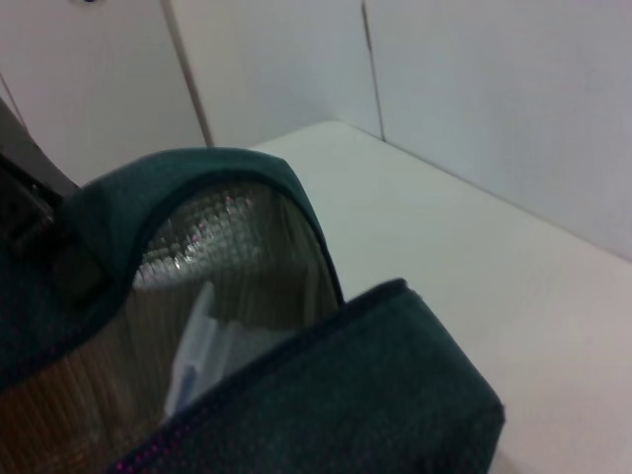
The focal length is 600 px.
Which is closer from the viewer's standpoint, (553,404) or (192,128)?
(553,404)

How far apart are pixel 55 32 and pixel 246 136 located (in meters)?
0.466

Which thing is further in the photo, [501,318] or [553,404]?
[501,318]

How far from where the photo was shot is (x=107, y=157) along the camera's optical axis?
1367 millimetres

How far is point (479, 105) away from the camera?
499mm

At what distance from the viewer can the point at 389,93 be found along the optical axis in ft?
2.004

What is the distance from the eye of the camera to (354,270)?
1.595 feet

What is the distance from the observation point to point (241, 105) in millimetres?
1038

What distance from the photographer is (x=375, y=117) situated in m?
0.659

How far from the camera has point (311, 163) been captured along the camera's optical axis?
2.227 feet

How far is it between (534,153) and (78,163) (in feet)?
3.742

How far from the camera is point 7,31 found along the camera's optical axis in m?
1.176

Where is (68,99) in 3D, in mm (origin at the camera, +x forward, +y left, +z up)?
(1277, 538, 297)

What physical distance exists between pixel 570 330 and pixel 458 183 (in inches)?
8.57

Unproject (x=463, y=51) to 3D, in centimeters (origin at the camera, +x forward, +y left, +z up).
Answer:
(48.7, -11.4, 15.2)

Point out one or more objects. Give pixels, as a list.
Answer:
- bag (375, 396)

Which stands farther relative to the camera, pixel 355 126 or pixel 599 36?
pixel 355 126

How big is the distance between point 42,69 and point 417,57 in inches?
38.16
